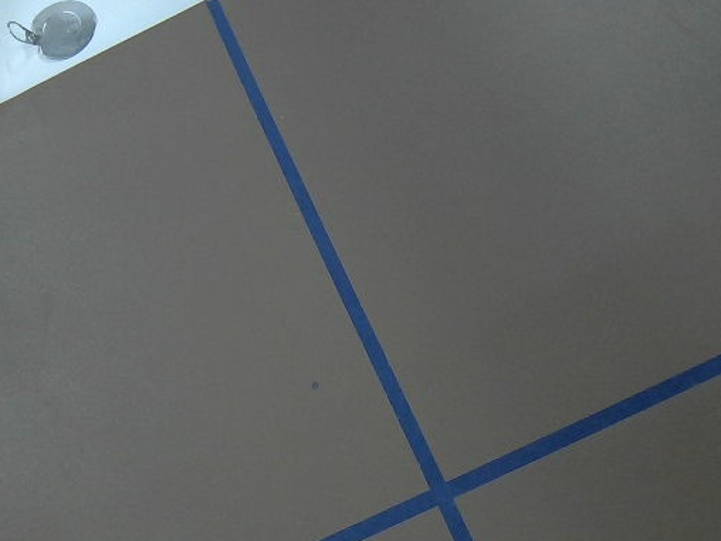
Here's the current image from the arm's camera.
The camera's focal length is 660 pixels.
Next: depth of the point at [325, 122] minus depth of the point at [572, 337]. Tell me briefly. The point at [325, 122] sits 6.2 cm further back.
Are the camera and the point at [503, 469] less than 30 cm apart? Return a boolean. False
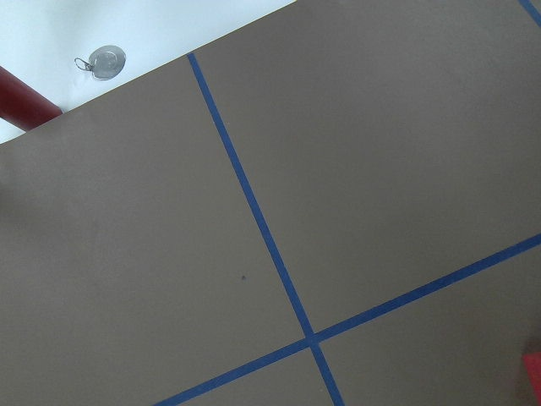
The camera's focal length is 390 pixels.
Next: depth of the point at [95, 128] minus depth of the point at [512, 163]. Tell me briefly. The point at [95, 128] sits 9.7 cm further back.
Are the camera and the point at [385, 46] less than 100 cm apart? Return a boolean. True
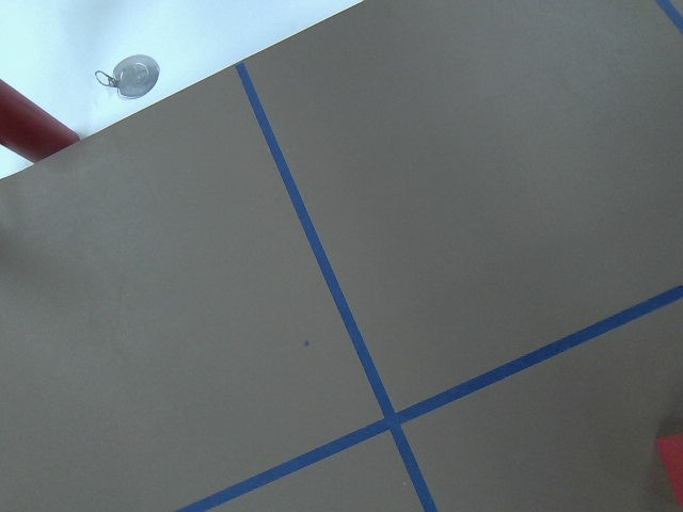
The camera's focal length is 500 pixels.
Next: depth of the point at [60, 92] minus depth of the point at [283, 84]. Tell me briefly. The point at [60, 92] sits 14.3 cm further back.
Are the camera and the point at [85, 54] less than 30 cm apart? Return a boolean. False
